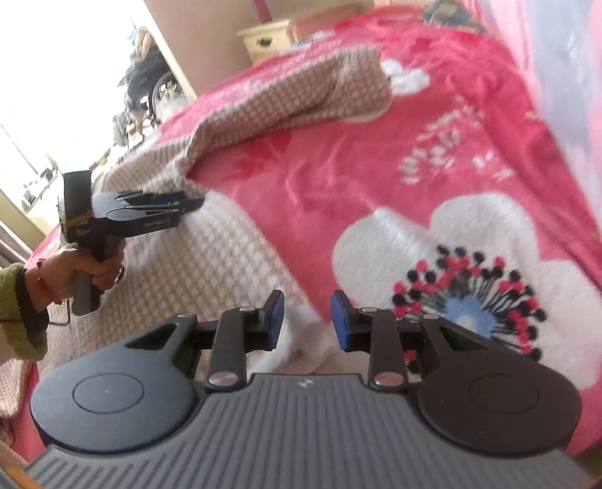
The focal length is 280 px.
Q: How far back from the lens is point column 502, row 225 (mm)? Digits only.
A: 187
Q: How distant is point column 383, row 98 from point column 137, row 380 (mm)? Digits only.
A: 391
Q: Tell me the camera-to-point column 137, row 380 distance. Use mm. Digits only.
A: 50
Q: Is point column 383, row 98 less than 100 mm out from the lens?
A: no
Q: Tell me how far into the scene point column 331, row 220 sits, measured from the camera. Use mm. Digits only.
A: 257
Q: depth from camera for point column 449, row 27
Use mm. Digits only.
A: 529
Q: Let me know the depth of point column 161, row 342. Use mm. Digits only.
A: 76
